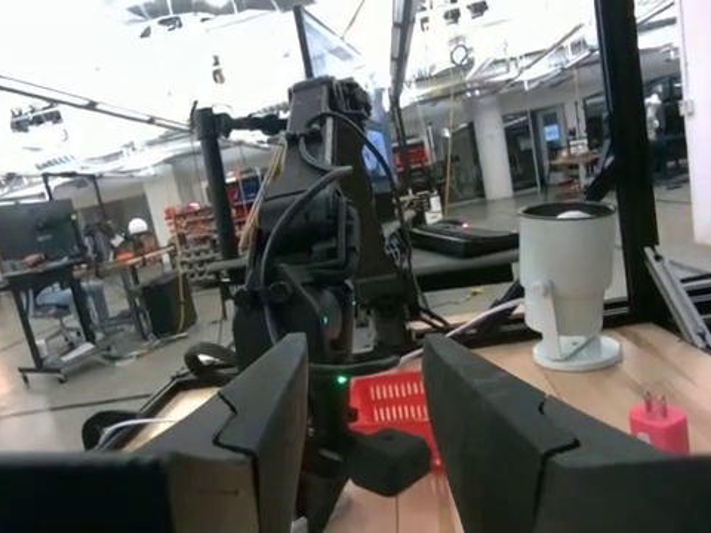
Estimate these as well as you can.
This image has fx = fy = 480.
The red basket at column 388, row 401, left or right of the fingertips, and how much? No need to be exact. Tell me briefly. 6 centimeters to the right or so.
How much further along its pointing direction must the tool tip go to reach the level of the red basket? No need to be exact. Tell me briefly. Approx. 34 centimeters.
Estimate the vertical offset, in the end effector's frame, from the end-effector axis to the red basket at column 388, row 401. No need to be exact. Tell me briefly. It's 25 centimeters down.
